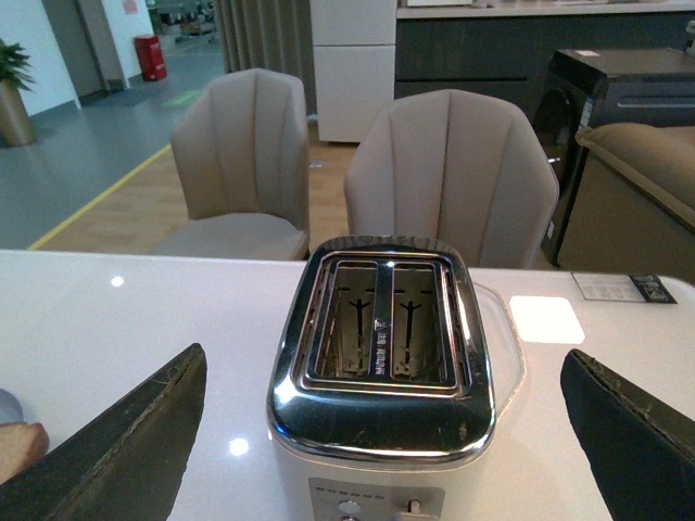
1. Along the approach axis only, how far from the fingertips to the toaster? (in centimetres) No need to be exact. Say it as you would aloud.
thirteen centimetres
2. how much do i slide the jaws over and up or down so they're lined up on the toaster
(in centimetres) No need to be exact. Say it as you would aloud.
one centimetre to the right, fourteen centimetres down
